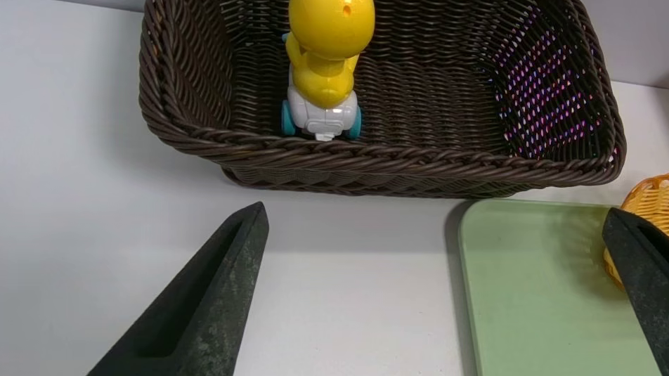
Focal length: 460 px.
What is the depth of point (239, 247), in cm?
10.1
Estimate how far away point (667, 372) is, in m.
0.093
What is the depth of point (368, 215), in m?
0.347
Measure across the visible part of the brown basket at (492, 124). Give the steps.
True size ≈ 29.7 cm
Edges: (140, 87), (610, 87)
Size in the image = 610 - 140 = 470 px
